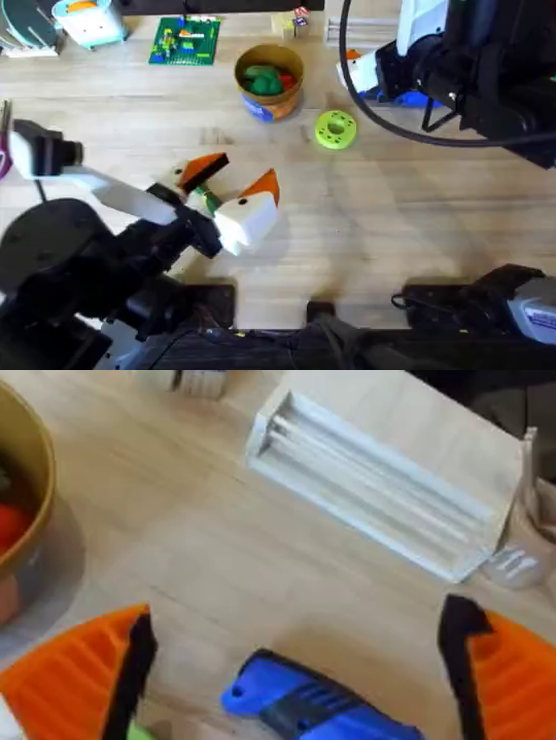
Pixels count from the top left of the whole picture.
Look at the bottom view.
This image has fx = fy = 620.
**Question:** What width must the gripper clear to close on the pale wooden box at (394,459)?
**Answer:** Something like 118 mm.

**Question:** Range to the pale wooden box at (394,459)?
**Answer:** Depth: 434 mm.

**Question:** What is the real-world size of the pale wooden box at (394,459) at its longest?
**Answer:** I make the pale wooden box at (394,459) about 183 mm.

